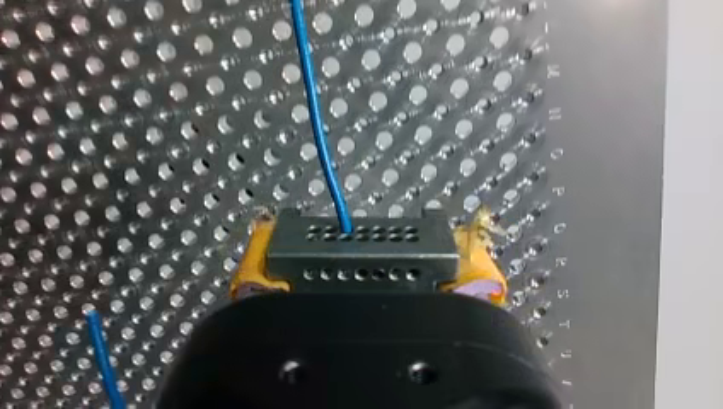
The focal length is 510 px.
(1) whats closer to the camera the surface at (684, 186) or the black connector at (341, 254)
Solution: the black connector at (341, 254)
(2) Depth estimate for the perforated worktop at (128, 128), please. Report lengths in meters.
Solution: about 0.273 m
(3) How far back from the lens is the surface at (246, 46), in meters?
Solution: about 0.250 m
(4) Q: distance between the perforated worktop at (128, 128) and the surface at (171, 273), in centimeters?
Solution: about 8.9 cm
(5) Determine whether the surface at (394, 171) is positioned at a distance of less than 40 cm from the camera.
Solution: yes
